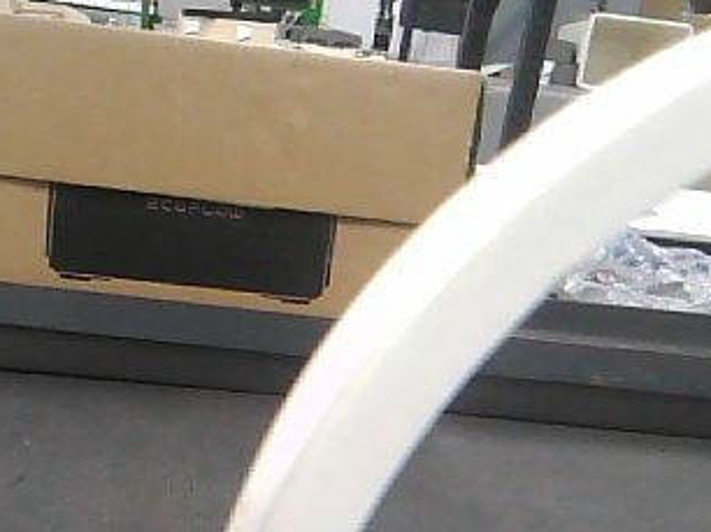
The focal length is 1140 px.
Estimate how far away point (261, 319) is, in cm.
94.4
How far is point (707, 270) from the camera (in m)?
1.700
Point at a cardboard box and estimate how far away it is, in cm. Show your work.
Position in the image: (121, 161)
Opposite edges: (172, 295), (203, 43)
Apparent size = √((203 − 172)² + (295 − 43)²) = 254 px
True size ≈ 20.3 cm
Distance = focal length × true size ÷ apparent size = 1140 × 20.3 ÷ 254 = 91.1 cm
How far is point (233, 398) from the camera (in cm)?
96.2
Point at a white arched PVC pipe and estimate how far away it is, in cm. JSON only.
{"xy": [642, 138], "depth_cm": 8.9}
